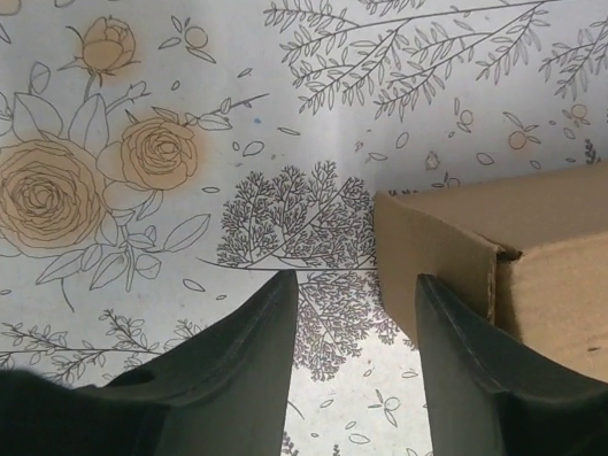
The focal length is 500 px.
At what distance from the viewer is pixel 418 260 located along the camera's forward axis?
162 mm

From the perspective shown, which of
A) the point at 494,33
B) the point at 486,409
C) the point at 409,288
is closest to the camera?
the point at 486,409

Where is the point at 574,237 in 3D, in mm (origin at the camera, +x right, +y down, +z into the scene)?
(68, 2, 117)

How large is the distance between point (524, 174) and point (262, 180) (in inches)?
4.51

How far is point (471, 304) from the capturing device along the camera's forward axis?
0.429 ft

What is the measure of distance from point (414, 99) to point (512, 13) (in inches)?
2.25

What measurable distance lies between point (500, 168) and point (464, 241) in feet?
0.303

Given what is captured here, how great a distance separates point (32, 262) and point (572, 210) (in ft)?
0.597

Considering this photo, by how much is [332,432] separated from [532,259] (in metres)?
0.135

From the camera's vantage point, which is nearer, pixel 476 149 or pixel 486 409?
pixel 486 409

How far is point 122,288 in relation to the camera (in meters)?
0.192

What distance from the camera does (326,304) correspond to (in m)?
0.205

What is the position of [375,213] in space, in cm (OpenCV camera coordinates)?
(2.9, -0.6, 19.9)

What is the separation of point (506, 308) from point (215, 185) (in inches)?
4.57

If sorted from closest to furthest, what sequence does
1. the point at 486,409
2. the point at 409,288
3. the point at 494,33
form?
the point at 486,409
the point at 409,288
the point at 494,33

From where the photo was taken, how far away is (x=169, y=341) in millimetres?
197

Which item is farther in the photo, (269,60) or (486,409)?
(269,60)

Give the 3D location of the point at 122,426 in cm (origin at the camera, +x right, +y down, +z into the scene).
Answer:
(-1.6, 1.8, 4.8)

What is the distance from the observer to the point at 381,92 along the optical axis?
195 millimetres

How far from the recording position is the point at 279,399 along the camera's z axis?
0.118m

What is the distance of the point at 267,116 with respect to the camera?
0.623 ft

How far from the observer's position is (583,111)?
209 millimetres

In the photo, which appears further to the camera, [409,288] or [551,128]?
[551,128]
